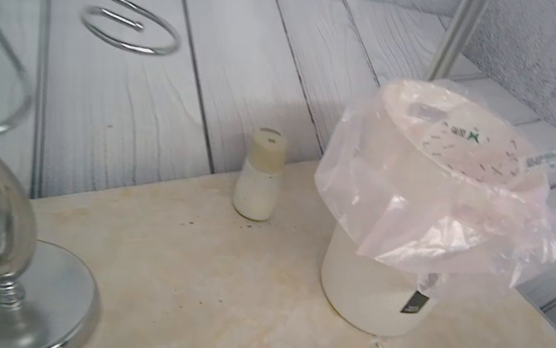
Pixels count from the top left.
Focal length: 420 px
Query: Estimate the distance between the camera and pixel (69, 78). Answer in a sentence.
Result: It's 20.3 in away.
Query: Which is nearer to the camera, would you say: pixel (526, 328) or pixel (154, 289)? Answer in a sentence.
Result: The nearer one is pixel (154, 289).
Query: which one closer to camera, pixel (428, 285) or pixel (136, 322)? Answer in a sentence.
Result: Pixel (428, 285) is closest.
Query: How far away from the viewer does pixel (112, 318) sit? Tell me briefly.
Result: About 17.4 in.
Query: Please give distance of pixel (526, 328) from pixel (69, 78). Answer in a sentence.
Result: I get 27.1 in.
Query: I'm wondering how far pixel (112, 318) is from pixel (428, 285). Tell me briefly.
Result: Roughly 12.7 in in a straight line.
